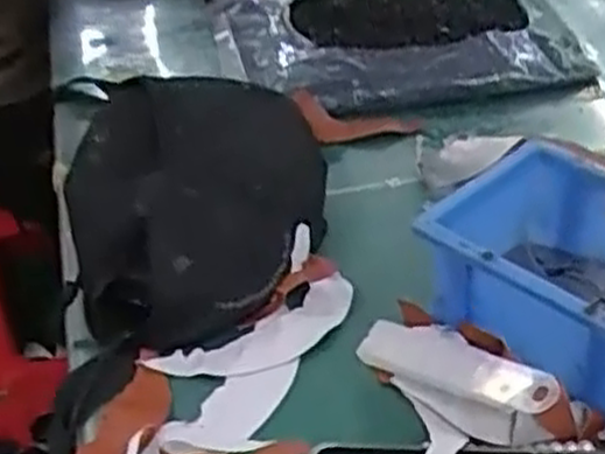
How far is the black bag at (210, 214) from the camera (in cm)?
57.3
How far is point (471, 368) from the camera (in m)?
0.460
